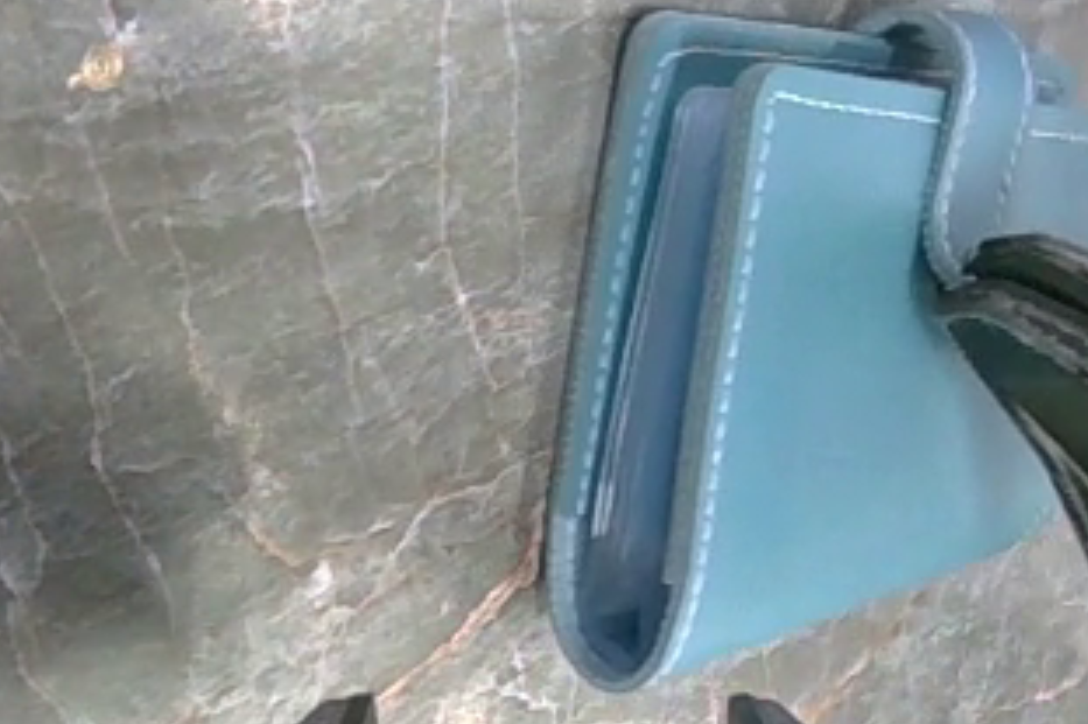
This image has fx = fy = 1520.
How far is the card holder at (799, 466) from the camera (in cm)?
19.1
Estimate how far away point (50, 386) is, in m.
0.128
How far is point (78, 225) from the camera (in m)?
0.124
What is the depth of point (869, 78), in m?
0.172
